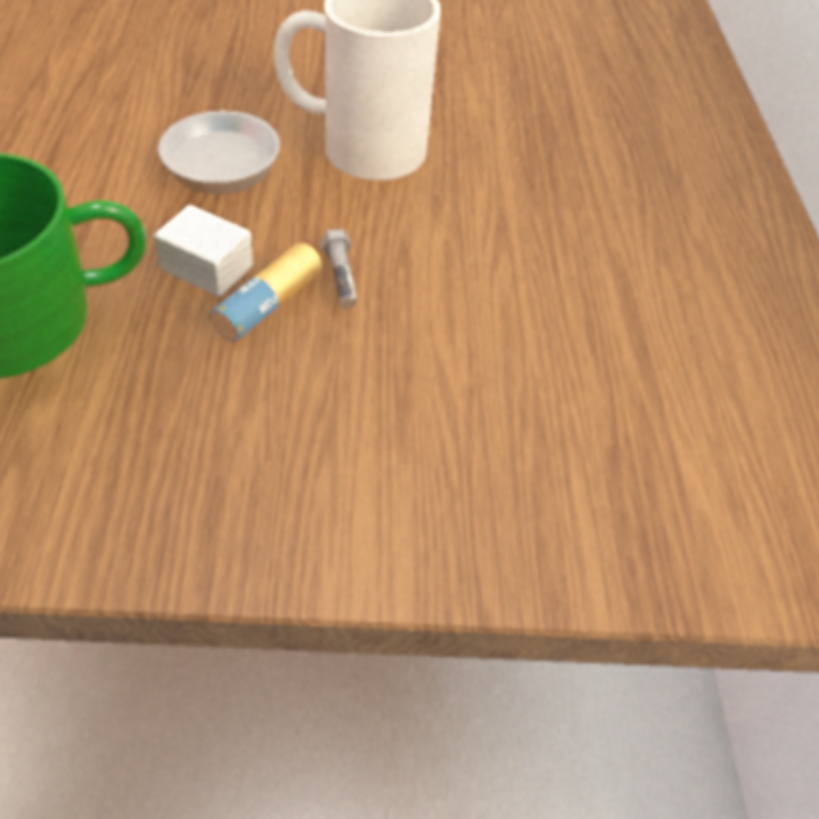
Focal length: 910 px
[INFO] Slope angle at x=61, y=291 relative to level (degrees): 88
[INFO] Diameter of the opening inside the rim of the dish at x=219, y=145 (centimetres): 7.3
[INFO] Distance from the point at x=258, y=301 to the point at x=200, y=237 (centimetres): 5.4
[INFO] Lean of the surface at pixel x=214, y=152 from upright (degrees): 90
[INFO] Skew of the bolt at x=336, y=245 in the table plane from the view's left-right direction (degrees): 79
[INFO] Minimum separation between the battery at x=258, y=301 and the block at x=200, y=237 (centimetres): 1.4
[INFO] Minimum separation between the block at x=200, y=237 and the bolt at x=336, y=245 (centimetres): 4.1
